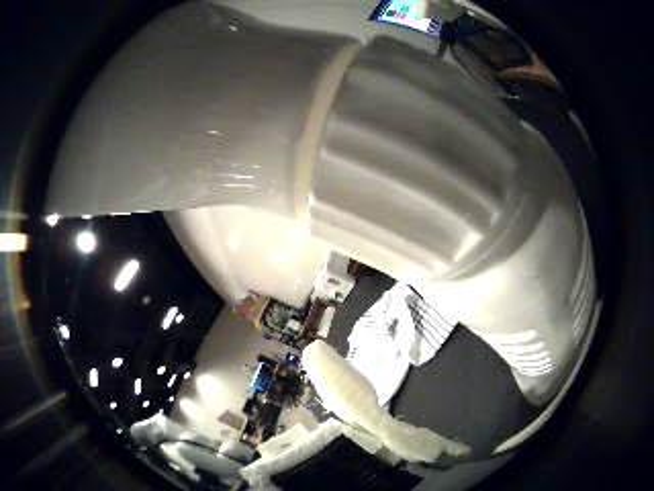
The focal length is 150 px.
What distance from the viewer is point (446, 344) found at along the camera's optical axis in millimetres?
163

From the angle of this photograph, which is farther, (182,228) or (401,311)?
(182,228)

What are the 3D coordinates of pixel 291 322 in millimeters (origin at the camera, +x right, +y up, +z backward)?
(-386, -908, -1632)

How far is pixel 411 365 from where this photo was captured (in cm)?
20.1

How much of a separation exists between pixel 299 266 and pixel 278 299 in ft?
3.899

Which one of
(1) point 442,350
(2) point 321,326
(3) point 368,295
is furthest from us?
(2) point 321,326

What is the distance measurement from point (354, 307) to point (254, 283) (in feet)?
6.607

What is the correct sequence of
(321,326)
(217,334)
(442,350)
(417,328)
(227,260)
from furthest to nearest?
(217,334) → (227,260) → (321,326) → (417,328) → (442,350)

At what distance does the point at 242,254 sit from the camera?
66.16 inches

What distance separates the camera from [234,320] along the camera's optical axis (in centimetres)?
515.0

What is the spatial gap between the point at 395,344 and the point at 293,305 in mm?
2286

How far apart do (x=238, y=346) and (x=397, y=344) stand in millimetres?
6465

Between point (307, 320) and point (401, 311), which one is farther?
point (307, 320)

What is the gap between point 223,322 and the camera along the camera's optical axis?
500.9cm

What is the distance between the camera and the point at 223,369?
375.1 centimetres

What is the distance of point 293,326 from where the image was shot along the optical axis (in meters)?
1.606

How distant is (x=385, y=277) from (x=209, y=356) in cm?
690.8

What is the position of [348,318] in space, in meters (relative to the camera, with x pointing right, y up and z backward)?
(0.102, -0.329, -0.631)

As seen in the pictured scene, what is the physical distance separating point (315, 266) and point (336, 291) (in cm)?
58.5

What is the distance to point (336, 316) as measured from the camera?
827 millimetres

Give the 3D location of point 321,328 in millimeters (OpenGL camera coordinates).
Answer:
(-28, -755, -1261)

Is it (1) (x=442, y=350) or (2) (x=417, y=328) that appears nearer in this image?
(1) (x=442, y=350)

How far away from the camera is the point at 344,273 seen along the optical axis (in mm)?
799
